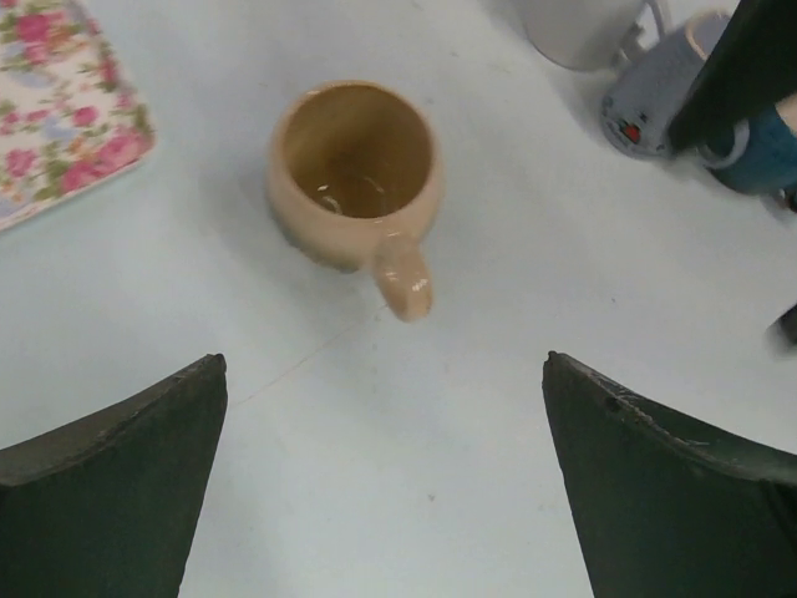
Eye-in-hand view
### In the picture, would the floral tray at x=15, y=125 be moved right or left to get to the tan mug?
right

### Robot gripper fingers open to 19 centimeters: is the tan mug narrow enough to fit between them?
Yes

